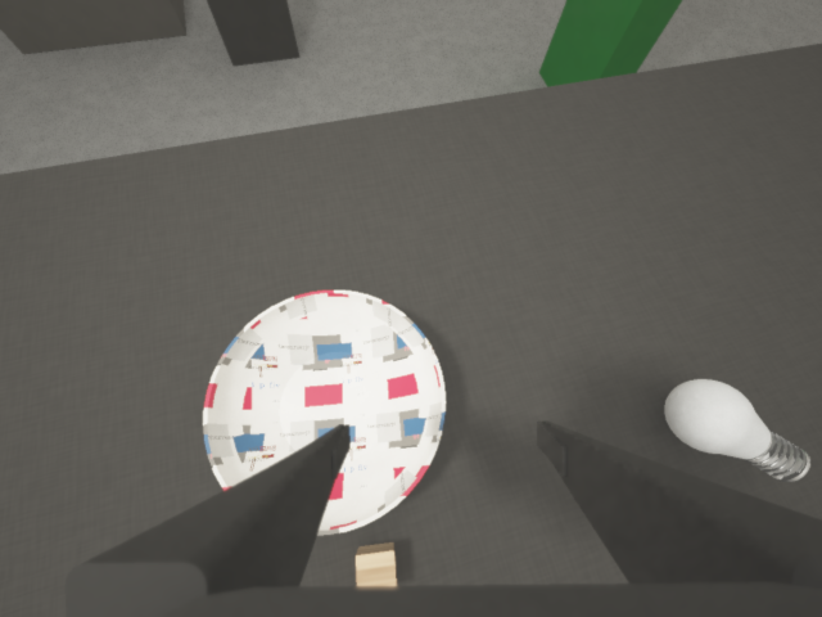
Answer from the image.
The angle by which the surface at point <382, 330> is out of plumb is 45°.
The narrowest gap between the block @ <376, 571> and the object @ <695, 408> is 8 inches.
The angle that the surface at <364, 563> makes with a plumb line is 90°.
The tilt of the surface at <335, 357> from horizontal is 2°.
